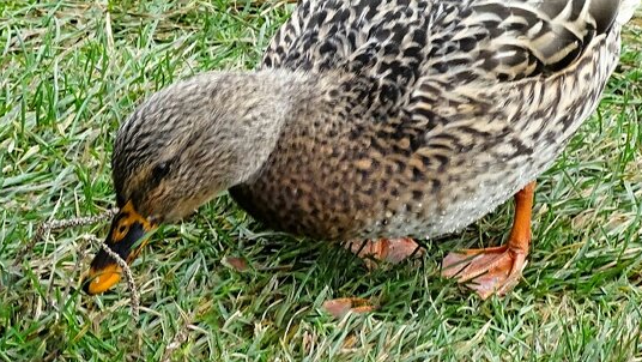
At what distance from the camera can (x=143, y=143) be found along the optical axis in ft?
10.2

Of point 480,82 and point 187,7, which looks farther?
point 187,7

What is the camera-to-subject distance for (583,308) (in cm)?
375

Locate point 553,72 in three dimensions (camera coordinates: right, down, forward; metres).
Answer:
(0.56, -0.26, 3.62)

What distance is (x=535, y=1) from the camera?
3.63 metres

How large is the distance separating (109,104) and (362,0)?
2.63 feet

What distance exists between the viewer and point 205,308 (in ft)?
11.6

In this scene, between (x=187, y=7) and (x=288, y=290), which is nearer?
(x=288, y=290)

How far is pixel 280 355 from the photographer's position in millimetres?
3464

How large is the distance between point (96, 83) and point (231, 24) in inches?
20.5

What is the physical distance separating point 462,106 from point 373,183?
282 millimetres

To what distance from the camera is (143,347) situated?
3.41m

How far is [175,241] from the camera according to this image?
12.1ft

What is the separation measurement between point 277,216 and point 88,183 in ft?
1.88

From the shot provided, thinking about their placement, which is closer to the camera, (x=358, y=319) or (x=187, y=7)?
(x=358, y=319)

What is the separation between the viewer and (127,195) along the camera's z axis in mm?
3171

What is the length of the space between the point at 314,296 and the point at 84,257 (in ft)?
1.89

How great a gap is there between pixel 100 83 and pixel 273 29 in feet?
2.06

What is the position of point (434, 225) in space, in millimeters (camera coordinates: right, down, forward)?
(268, 107, 3533)

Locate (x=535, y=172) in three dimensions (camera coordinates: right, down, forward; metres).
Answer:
(0.52, -0.02, 3.66)

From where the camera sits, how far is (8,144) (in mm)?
3812
